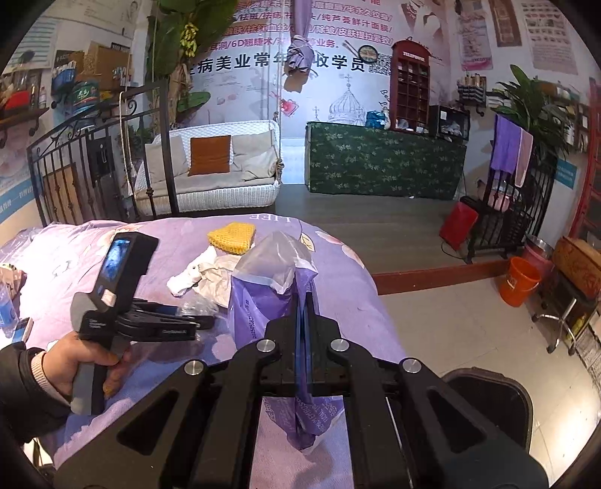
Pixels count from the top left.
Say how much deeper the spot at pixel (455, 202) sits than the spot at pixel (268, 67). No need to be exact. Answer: About 0.3 metres.
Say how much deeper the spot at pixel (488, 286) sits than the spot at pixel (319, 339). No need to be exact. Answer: About 1.2 metres.
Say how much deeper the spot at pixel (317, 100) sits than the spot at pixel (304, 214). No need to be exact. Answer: About 0.3 metres.
